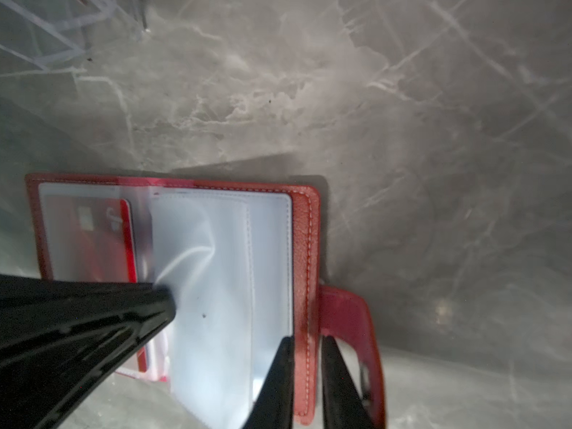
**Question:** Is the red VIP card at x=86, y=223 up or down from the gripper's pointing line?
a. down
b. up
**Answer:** b

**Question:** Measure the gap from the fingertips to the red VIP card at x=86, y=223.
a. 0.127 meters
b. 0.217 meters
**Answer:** a

